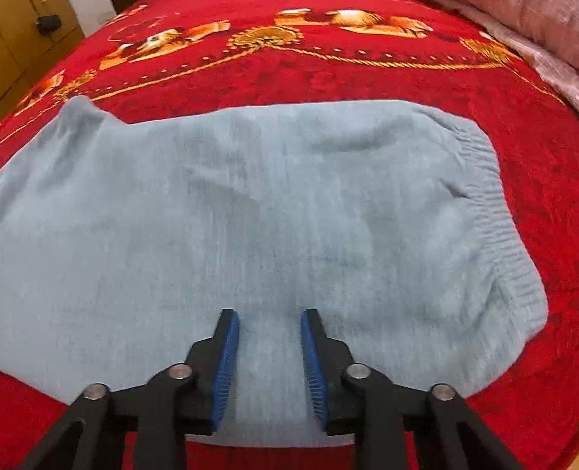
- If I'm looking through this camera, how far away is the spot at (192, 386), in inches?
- 2.7 inches.
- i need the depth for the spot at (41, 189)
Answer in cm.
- 16.5 centimeters.
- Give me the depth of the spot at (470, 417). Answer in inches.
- 2.1 inches.
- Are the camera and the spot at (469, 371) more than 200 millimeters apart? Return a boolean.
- False
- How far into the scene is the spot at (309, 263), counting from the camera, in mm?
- 118 millimeters.
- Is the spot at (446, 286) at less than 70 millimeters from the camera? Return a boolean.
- False
